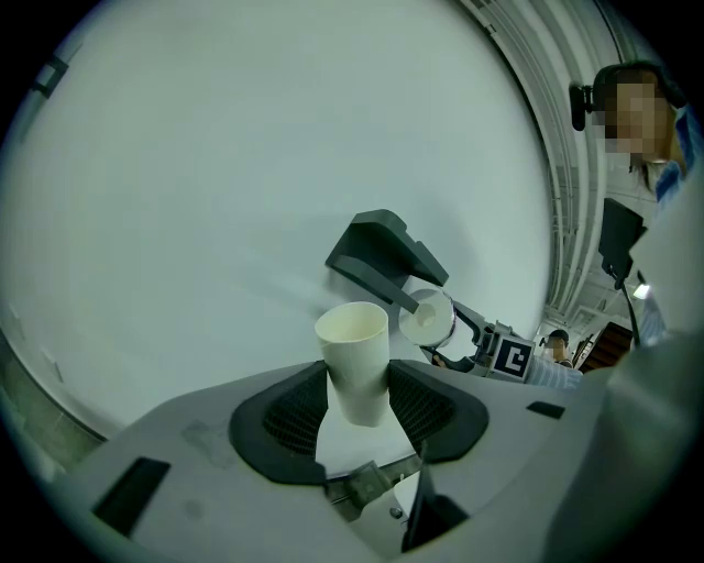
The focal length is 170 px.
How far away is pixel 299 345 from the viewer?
289 mm

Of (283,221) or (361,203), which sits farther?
(361,203)

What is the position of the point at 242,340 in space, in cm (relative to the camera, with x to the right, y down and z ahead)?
(-19.1, 10.1, 24.2)

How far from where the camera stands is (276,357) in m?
0.28

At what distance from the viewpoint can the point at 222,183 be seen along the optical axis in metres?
0.17

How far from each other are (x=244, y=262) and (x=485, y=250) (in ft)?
2.11

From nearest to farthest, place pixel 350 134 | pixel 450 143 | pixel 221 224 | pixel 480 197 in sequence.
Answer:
1. pixel 221 224
2. pixel 350 134
3. pixel 450 143
4. pixel 480 197

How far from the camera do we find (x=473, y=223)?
396 millimetres

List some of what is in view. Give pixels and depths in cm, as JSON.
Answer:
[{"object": "bare cardboard core", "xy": [437, 328], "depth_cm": 26.2}]

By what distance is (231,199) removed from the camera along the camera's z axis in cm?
18.5

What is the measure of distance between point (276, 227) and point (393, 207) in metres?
0.20

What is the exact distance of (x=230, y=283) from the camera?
21.4cm

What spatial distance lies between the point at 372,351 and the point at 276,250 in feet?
0.69

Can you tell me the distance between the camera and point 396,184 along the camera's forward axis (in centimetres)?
27.5

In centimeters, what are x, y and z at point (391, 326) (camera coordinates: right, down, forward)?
(8.2, 10.2, 36.5)

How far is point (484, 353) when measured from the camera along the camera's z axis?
244mm

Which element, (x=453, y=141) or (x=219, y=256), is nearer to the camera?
(x=219, y=256)

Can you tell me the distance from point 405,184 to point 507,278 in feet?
2.41
